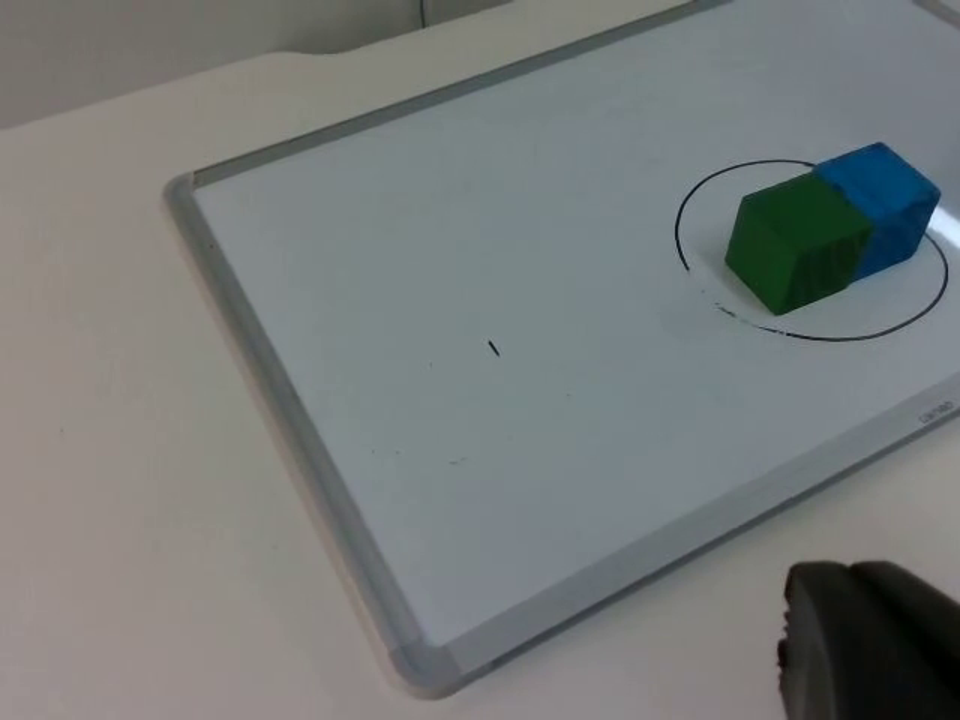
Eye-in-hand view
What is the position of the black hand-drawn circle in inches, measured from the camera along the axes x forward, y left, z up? 23.8, -7.5, 5.5
